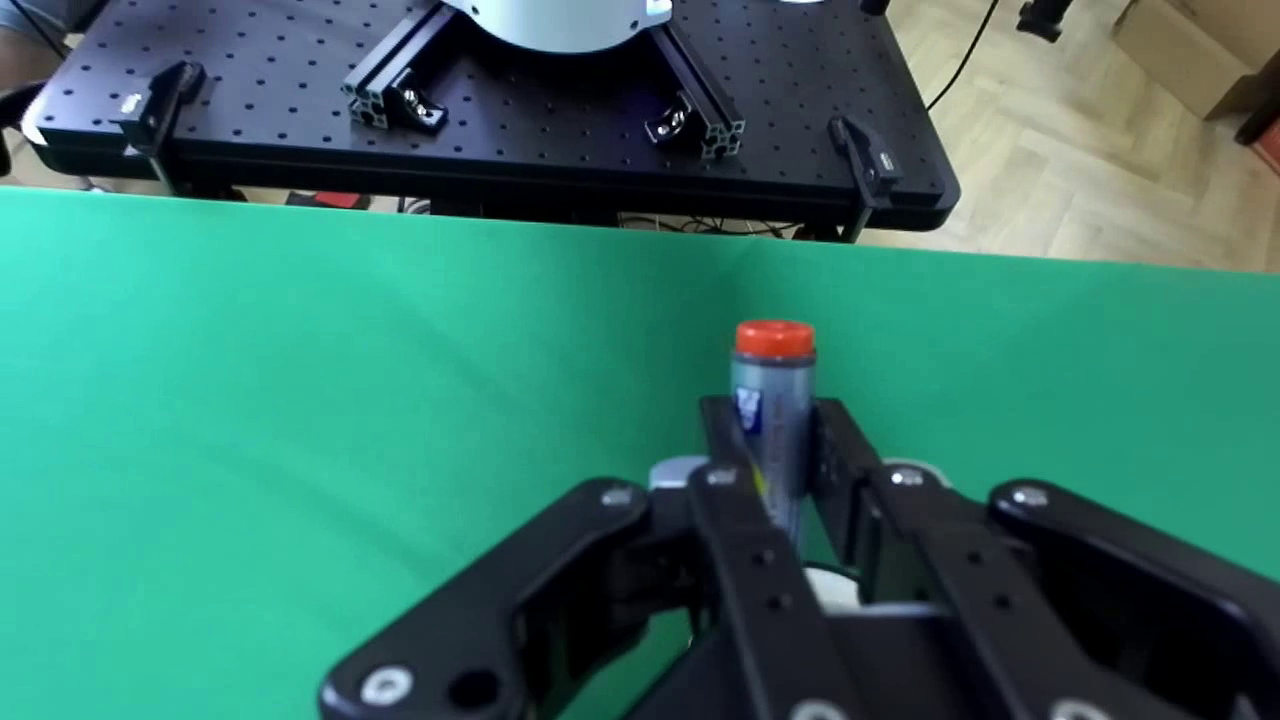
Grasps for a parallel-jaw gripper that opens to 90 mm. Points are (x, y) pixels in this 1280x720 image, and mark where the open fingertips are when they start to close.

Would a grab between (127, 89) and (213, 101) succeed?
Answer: Yes

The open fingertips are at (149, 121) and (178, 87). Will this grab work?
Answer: No

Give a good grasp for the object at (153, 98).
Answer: [[111, 100], [212, 115]]

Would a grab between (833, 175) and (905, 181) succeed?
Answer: Yes

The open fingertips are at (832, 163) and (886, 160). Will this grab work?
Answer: Yes

